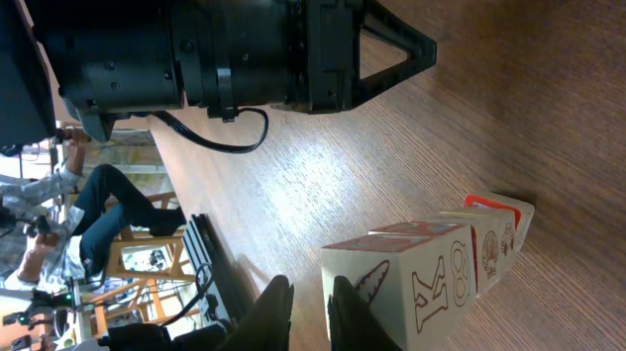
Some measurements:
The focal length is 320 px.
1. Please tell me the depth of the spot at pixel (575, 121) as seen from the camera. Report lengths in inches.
About 7 inches.
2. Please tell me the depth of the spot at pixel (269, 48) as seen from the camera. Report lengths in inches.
About 6 inches.
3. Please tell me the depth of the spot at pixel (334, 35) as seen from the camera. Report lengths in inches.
About 6 inches.
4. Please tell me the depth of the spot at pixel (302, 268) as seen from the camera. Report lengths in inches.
About 13 inches.
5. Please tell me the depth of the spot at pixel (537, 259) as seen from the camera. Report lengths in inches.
About 7 inches.
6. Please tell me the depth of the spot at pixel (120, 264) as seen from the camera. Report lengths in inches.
About 66 inches.
